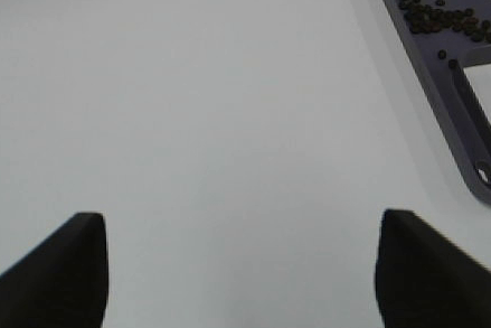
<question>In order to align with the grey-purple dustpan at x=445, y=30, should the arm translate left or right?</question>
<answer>Looks like right.</answer>
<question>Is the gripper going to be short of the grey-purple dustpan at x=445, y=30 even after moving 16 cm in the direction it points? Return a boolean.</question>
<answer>true</answer>
